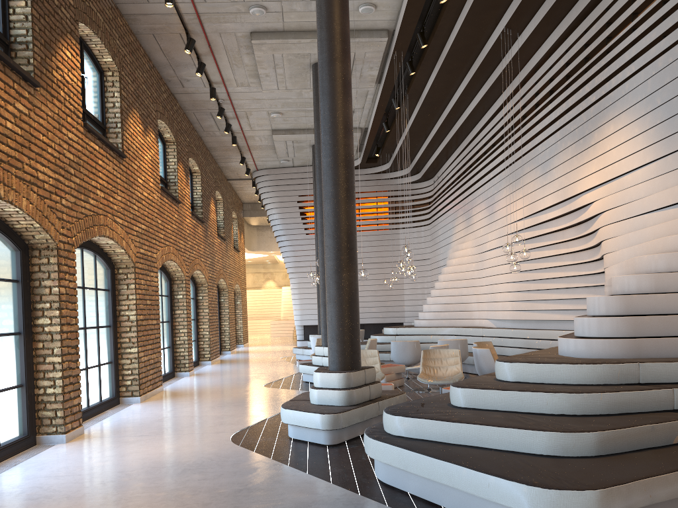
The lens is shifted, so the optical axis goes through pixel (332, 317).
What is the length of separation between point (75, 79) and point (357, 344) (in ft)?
15.7

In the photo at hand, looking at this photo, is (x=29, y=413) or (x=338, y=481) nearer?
(x=338, y=481)

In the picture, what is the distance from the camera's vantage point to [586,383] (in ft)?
14.9

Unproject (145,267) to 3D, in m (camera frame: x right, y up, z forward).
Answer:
(-3.19, 0.85, 9.96)

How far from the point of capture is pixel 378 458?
4.54 meters

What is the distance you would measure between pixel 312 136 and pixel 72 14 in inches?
346

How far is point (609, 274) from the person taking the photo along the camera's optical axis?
22.9 feet

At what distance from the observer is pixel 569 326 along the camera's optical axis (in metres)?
9.93

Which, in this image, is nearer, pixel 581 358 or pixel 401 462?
pixel 401 462

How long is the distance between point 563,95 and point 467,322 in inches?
228

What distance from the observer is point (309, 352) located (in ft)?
51.9

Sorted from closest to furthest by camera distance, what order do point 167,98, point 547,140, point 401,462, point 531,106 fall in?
1. point 401,462
2. point 547,140
3. point 531,106
4. point 167,98

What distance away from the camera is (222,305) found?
1991 cm

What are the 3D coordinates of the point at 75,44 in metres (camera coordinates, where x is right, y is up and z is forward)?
(-3.18, 3.38, 7.23)

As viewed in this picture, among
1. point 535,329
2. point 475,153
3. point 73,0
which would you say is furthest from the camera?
point 475,153

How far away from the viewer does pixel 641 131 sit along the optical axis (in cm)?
648

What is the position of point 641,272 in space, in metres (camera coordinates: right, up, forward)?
(2.86, 0.42, 5.39)

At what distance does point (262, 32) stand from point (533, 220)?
5579 millimetres

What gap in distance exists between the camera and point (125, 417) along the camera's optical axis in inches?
320

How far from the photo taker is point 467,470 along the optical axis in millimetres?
3691

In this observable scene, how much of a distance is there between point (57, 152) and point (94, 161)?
1.15m

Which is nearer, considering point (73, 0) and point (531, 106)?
point (73, 0)

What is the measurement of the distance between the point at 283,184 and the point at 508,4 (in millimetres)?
11548
